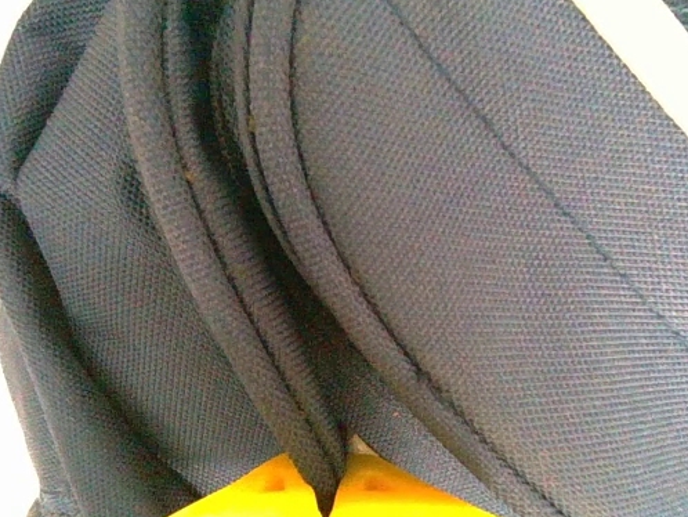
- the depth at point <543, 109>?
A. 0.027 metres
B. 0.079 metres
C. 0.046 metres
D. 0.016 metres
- B.
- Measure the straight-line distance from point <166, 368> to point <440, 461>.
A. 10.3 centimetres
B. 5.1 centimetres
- B.
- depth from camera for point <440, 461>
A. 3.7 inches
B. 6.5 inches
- A.
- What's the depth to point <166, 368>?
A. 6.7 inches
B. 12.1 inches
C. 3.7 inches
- C.
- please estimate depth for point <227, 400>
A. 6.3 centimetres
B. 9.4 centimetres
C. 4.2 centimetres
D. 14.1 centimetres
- B.
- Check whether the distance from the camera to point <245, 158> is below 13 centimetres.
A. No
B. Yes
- B.
